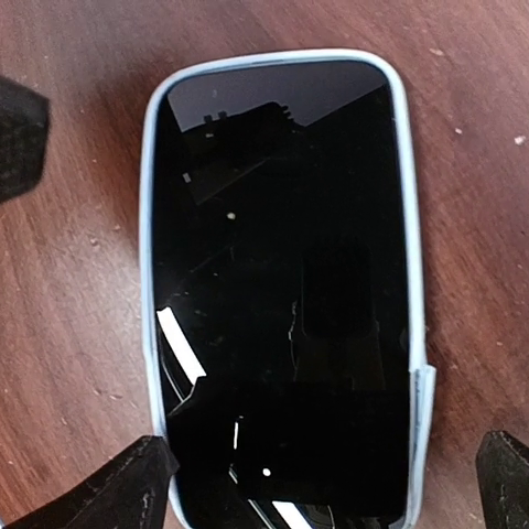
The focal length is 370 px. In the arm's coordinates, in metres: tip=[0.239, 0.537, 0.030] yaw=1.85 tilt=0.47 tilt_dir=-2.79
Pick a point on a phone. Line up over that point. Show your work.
Phone: pixel (292, 379)
Going straight down, the gripper lands at: (325, 453)
Offset right in the picture ≈ -0.009 m
Offset up in the picture ≈ 0.023 m
Picture right, in the arm's axes = (cos(yaw), sin(yaw)) = (cos(1.85), sin(1.85)) = (-0.276, 0.961)
Picture up, in the arm's axes = (-sin(yaw), cos(yaw)) = (-0.961, -0.276)
Move = offset right · picture right + offset up · picture up = -0.009 · (-0.276, 0.961) + 0.023 · (-0.961, -0.276) = (-0.020, -0.015) m
New position = tip + move = (0.239, 0.537) + (-0.020, -0.015) = (0.219, 0.522) m
Length of the move = √((-0.020)² + (-0.015)²) = 0.025 m
Lined up already (within 0.02 m)? 0.025 ≥ 0.02, so no
